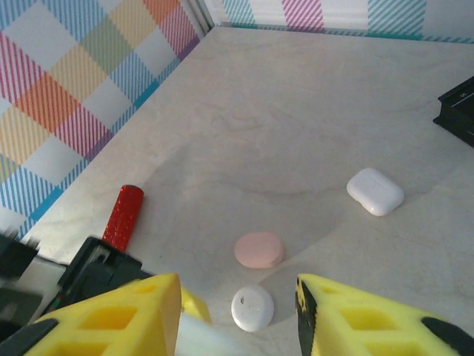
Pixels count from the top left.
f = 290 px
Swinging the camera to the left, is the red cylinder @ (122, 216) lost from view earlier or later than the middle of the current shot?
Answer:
Later
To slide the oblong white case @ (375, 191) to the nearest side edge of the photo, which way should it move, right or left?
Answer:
Right
